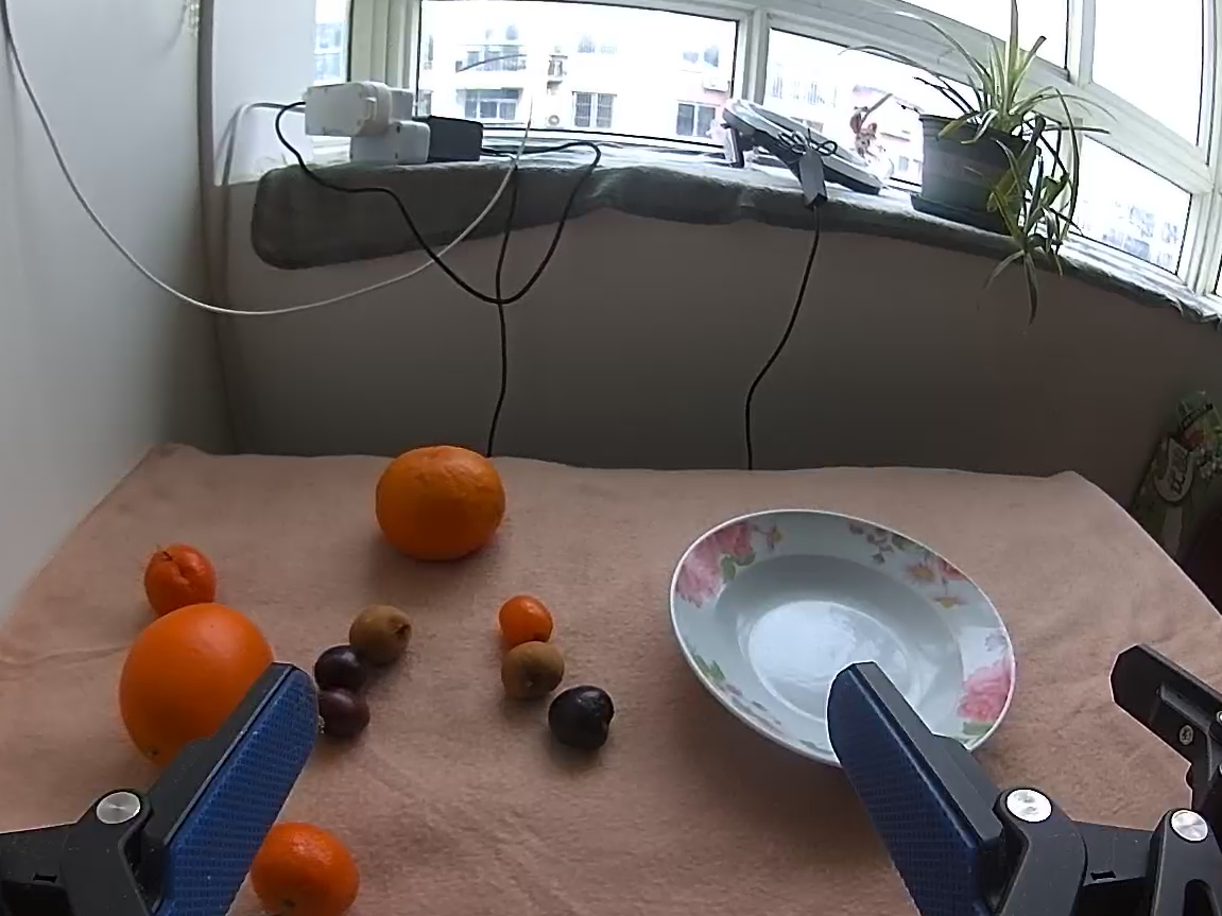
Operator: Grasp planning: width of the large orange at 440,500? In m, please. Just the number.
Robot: 0.069
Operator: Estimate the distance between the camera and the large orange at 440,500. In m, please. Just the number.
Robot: 0.333
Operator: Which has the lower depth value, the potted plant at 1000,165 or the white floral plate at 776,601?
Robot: white floral plate
